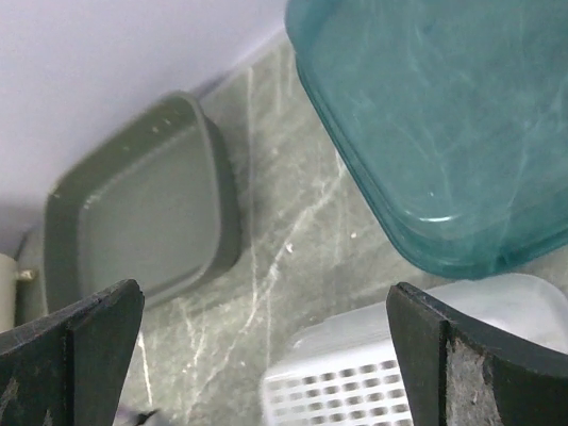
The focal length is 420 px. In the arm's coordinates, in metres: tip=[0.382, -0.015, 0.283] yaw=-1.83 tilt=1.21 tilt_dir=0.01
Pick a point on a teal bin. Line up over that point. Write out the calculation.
Teal bin: at (462, 97)
Where the gripper would land: (446, 319)
Offset right in the image ≈ 0.032 m
Offset up in the image ≈ 0.203 m
Image right, in the arm's axes = (cos(yaw), sin(yaw)) = (cos(-1.83), sin(-1.83)) = (-0.256, -0.967)
Image up, in the arm's axes = (-sin(yaw), cos(yaw)) = (0.967, -0.256)
Move = offset right × image right + offset up × image up = 0.032 × (-0.256, -0.967) + 0.203 × (0.967, -0.256) = (0.188, -0.083) m
Target = tip + move = (0.382, -0.015) + (0.188, -0.083) = (0.570, -0.098) m
Distance to move = √(0.188² + (-0.083)²) = 0.206 m
Lined up already (within 0.02 m)? 0.206 ≥ 0.02, so no
